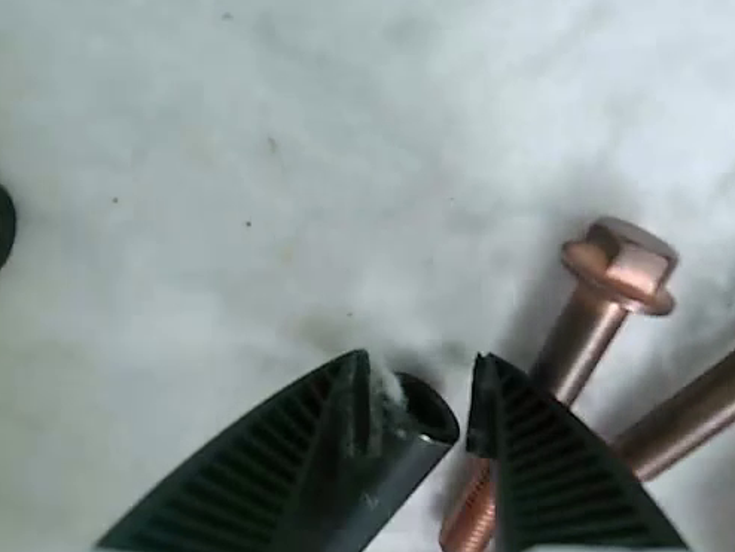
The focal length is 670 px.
camera to the black held sleeve @ column 398, row 464 distance pls
I need it in cm. Return JSON.
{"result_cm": 12.4}
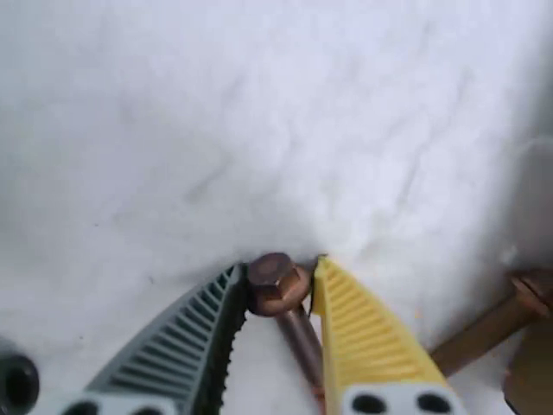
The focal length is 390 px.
camera to the copper-brown bolt @ column 274, row 285 distance pls
I need it in cm. Return JSON.
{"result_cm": 11.7}
